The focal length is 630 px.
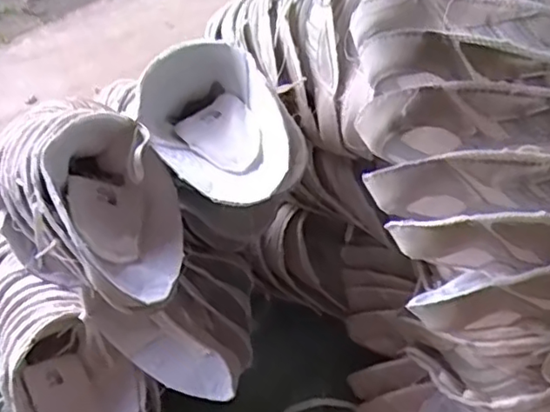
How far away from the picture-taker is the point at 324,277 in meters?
0.895

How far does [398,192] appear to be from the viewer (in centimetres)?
50.7

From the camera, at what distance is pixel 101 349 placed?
0.807m

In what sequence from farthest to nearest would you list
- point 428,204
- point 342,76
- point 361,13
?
point 342,76
point 361,13
point 428,204

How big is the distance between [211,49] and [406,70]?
1.015ft

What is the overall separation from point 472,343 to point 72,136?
449mm

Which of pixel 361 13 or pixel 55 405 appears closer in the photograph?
pixel 361 13

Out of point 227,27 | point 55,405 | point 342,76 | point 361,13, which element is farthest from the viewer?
point 227,27

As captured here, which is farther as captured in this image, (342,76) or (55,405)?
(55,405)

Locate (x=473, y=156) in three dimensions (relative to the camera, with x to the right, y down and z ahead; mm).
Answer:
(152, -38, 482)

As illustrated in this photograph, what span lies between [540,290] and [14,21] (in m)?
2.373

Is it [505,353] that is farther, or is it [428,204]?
[505,353]

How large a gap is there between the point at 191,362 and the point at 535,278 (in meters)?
0.463

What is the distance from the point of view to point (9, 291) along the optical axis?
34.90 inches

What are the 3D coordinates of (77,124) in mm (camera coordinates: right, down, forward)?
(-204, -84, 640)

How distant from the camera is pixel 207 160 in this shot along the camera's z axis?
0.678 metres

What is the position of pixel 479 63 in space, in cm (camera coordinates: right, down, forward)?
(16.0, -11.2, 49.6)

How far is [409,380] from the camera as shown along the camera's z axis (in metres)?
0.751

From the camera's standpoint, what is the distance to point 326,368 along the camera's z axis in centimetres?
89.7

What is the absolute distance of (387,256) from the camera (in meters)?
0.808

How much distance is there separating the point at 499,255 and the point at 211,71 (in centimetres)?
42.3

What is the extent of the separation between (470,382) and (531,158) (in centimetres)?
27.3

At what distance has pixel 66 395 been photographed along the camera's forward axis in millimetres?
791
